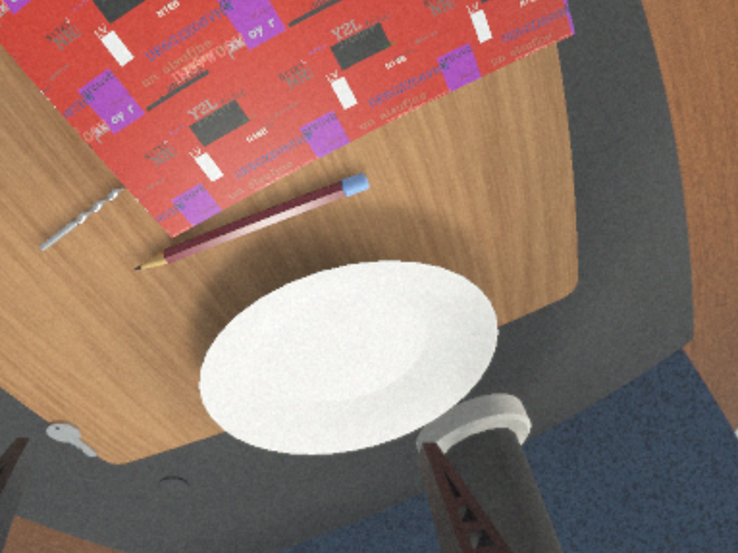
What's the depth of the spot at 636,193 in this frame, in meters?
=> 0.282 meters
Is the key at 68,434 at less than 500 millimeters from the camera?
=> Yes
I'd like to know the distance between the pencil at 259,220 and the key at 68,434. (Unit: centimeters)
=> 20.8 centimeters
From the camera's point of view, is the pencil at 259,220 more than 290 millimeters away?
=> No
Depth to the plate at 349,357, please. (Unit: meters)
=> 0.306 meters
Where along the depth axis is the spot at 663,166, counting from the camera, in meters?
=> 0.274 meters
